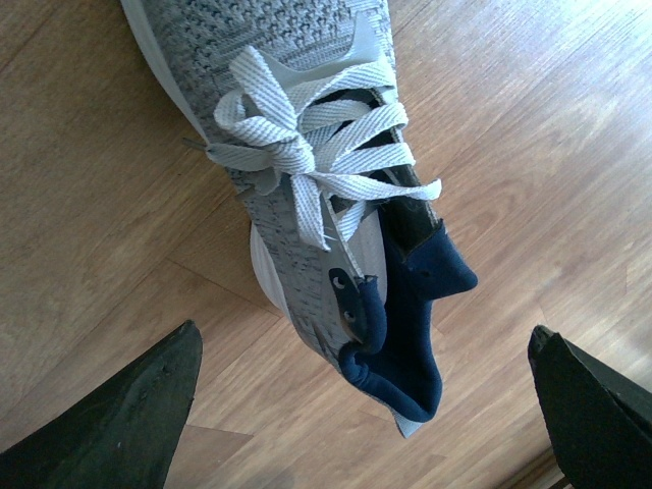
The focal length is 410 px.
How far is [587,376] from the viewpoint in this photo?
79 mm

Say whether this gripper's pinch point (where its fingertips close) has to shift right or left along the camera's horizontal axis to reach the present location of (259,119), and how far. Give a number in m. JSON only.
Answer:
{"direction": "left", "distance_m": 0.026}

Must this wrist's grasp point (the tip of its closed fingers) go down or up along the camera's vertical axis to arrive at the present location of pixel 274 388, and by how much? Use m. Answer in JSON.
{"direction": "down", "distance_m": 0.100}

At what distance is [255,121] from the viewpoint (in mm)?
103

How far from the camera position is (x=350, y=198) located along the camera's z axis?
4.89 inches

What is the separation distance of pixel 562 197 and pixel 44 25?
0.39 m

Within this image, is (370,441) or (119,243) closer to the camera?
(119,243)

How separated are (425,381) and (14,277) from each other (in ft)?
0.68

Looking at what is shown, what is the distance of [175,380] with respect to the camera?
8.5 cm

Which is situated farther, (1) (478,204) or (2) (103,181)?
(1) (478,204)

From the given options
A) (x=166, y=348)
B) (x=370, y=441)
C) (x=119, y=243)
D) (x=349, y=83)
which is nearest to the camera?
(x=166, y=348)

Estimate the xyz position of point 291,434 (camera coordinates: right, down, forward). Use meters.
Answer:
(-0.035, 0.190, 0.416)

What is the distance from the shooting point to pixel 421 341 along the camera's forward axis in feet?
0.64

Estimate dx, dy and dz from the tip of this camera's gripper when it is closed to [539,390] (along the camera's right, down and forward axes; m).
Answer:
(0.041, 0.012, -0.007)

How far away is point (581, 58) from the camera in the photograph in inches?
10.82

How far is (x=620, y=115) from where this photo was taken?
1.094 feet

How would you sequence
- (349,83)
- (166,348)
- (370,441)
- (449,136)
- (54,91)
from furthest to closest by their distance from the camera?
(370,441)
(449,136)
(54,91)
(349,83)
(166,348)

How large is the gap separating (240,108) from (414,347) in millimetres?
141

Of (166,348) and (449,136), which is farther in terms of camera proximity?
(449,136)

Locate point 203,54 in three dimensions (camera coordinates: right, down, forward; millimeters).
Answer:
(-38, -60, 125)

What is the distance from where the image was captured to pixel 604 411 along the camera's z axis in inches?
2.96

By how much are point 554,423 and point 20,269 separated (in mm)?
226

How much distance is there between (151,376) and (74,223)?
0.15 m

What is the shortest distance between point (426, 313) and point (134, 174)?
0.15 meters

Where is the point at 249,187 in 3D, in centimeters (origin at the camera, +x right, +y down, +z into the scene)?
(-2.8, -2.2, 14.6)

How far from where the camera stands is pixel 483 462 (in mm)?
866

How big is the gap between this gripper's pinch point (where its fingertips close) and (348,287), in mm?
39
